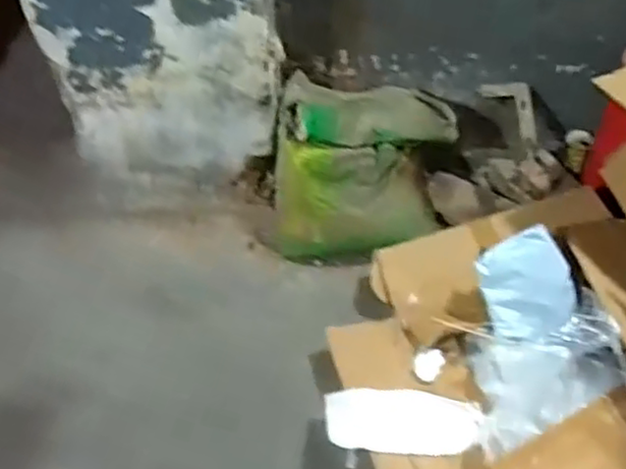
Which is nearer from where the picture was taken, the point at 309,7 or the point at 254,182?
the point at 309,7

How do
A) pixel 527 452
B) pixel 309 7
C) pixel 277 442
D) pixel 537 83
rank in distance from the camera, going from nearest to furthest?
pixel 527 452 < pixel 277 442 < pixel 309 7 < pixel 537 83

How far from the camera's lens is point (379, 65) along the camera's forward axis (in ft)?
4.230

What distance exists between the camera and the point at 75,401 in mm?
1117

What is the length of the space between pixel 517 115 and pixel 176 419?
0.805 meters

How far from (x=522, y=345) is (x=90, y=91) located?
82.6 centimetres

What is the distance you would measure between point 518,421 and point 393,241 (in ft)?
1.378

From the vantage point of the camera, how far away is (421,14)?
1.227 meters

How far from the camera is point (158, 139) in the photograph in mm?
1257

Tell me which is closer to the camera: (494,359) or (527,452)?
(527,452)

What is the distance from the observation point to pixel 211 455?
41.67 inches

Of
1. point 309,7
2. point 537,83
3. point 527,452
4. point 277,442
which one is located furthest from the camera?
point 537,83

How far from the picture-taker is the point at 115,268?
56.70 inches

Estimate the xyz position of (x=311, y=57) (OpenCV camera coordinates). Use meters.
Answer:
(-0.001, -0.319, 1.251)

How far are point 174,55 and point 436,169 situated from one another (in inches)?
23.60

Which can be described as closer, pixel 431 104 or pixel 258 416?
pixel 258 416

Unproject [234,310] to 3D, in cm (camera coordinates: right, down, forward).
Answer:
(-12.9, 12.7, 115.7)

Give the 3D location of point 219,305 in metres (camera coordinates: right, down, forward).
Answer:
(-0.154, 0.119, 1.158)

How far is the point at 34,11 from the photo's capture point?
3.560 ft

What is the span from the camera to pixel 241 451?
1.055 m

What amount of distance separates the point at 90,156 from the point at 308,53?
0.442m

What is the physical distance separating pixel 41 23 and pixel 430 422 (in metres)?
0.855

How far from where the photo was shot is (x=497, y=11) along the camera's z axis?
1214mm
